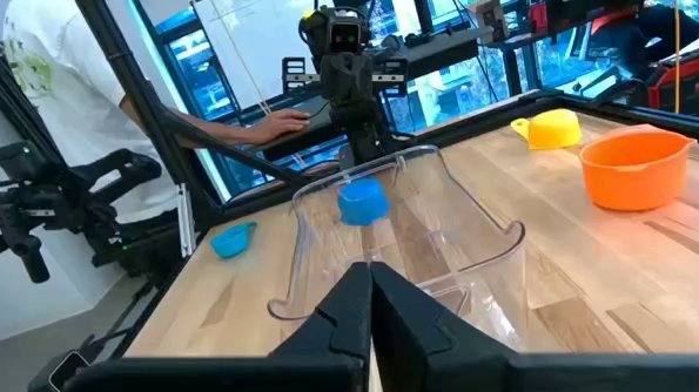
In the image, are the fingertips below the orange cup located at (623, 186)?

Yes

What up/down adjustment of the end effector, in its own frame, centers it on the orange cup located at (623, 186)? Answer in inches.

Down by 1.9 inches

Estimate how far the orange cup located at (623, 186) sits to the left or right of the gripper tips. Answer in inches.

Right by 10.2 inches

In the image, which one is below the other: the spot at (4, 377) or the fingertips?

The spot at (4, 377)

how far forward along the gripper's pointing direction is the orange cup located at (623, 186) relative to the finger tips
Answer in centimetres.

24.9 centimetres

